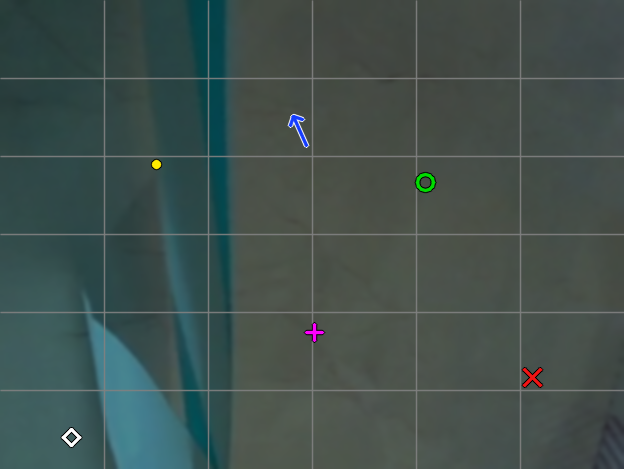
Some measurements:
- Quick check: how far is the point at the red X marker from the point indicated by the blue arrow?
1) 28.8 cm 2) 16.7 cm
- 1
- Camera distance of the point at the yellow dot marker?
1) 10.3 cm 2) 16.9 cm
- 2
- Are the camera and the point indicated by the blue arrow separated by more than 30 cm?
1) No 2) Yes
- 1
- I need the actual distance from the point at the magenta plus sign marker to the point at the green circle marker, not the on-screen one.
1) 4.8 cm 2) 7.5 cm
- 2
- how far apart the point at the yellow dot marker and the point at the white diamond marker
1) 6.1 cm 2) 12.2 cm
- 1
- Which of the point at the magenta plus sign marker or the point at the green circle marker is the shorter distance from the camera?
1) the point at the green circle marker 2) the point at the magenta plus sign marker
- 2
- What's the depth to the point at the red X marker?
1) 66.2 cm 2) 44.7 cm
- 2
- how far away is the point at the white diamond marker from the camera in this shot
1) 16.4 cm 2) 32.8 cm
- 1
